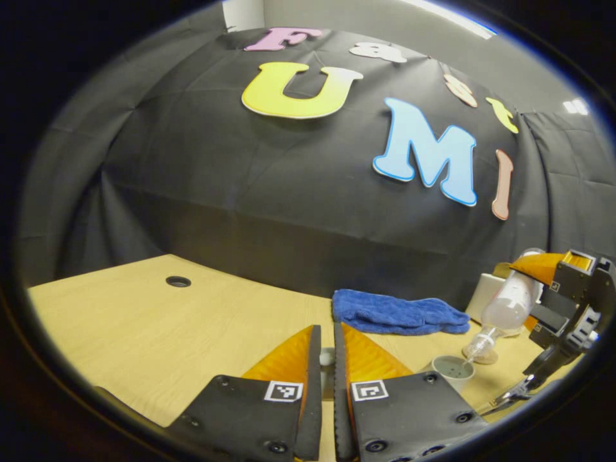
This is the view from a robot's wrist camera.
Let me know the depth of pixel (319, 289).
53.1 cm
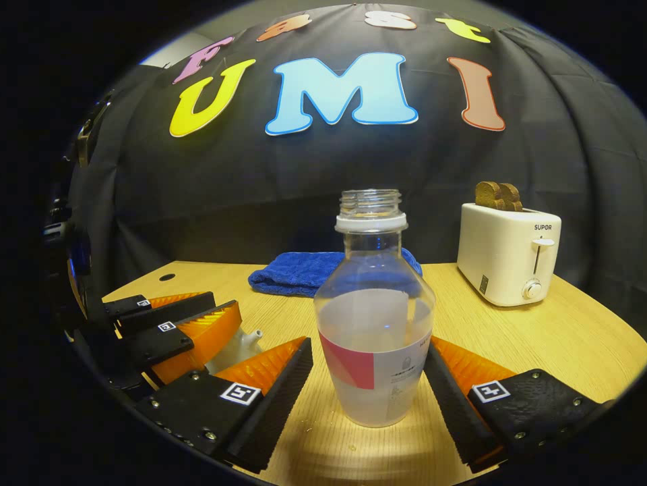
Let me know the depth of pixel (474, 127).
33.6 cm
